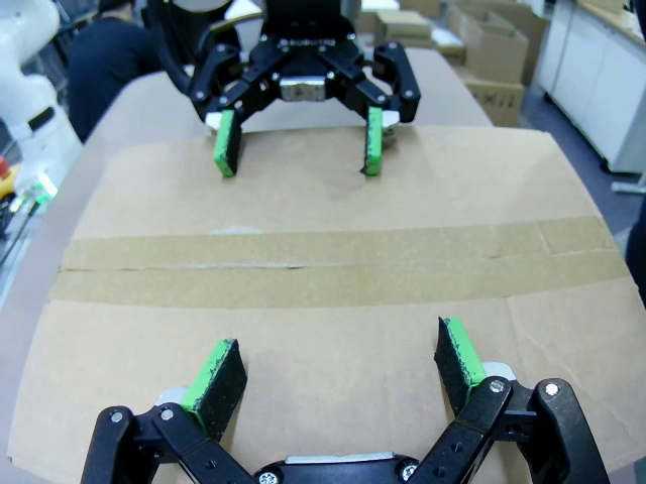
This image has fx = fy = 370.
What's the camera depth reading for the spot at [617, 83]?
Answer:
1.398 meters
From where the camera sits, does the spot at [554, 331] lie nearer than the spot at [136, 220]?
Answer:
yes
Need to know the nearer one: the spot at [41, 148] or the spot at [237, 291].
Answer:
the spot at [237, 291]
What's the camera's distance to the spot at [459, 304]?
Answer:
0.161 meters
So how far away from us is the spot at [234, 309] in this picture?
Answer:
0.165 meters
